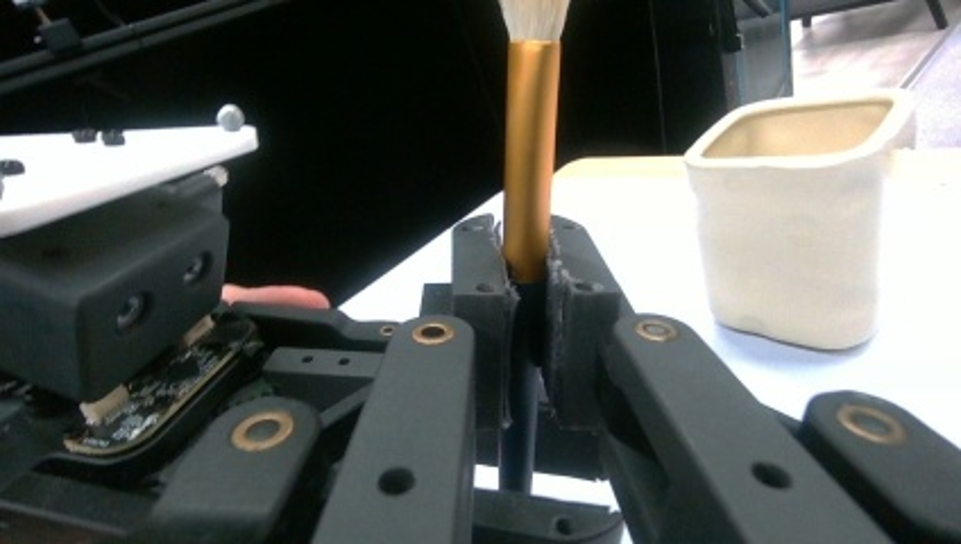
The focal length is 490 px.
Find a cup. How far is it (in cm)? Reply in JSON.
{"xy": [789, 164], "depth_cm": 20.6}
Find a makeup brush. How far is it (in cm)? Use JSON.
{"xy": [531, 205], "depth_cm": 9.7}
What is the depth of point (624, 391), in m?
0.070
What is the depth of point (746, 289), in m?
0.254
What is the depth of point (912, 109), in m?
0.209
